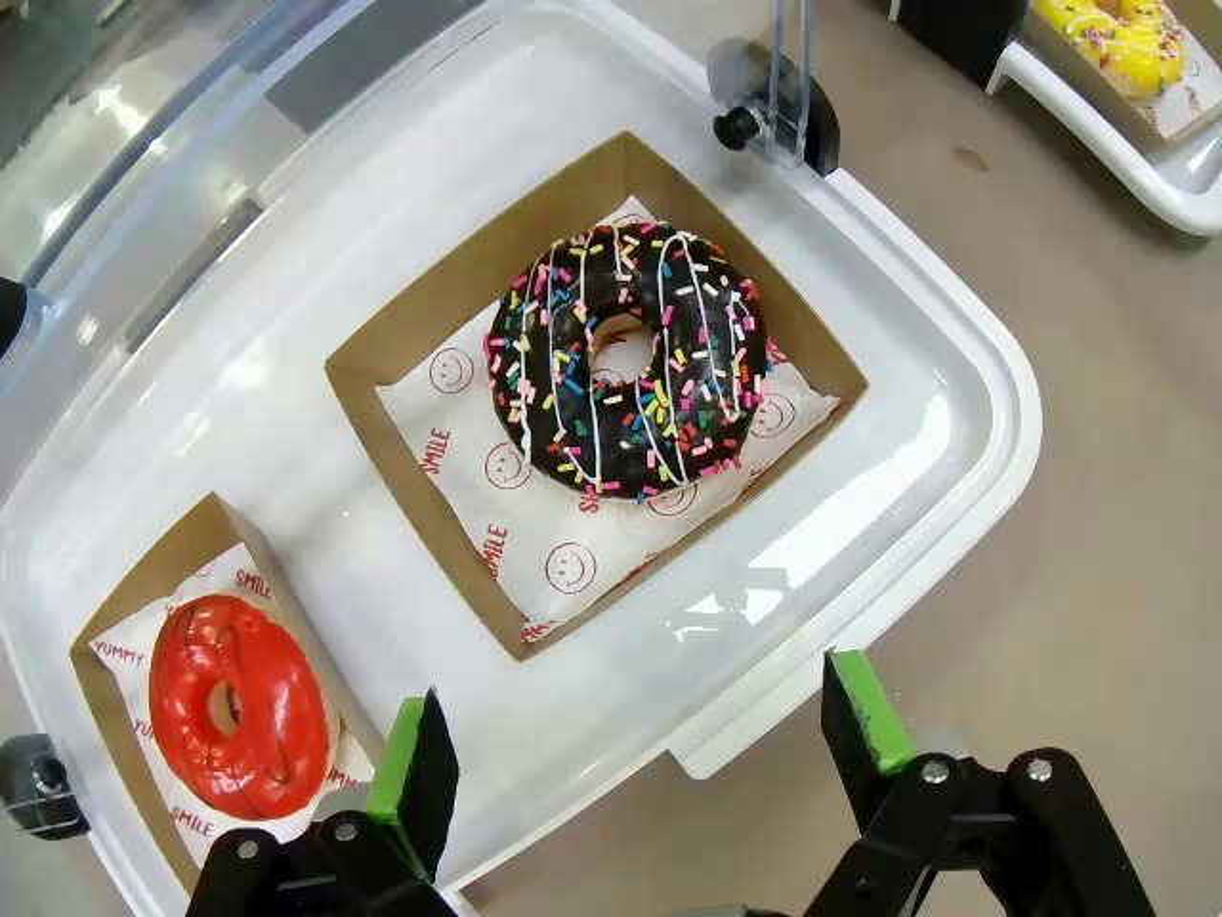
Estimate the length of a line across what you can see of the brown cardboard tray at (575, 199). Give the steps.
Actual size ≈ 14.9 cm
Edge pixels: (409, 519), (762, 254)
Size in the image = √((762 - 409)² + (519 - 254)²) = 441 px
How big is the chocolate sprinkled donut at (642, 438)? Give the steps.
Actual size ≈ 9.0 cm
Edge pixels: (495, 409), (759, 313)
Size in the image = √((759 - 495)² + (409 - 313)²) = 281 px
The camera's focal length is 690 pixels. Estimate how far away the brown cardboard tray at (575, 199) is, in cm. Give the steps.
Depth = focal length · actual size / size in the image = 690 · 14.9 / 441 = 23.3 cm
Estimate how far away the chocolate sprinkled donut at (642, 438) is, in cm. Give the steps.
Depth = focal length · actual size / size in the image = 690 · 9.0 / 281 = 22.1 cm
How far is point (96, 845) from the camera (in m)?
0.240
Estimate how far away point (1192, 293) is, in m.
0.221
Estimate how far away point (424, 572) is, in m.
0.252
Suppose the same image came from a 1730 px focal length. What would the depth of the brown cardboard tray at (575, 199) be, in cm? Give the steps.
Depth = focal length · actual size / size in the image = 1730 · 14.9 / 441 = 58.5 cm
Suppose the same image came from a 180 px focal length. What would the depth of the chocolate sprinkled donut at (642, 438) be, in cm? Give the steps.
Depth = focal length · actual size / size in the image = 180 · 9.0 / 281 = 5.8 cm
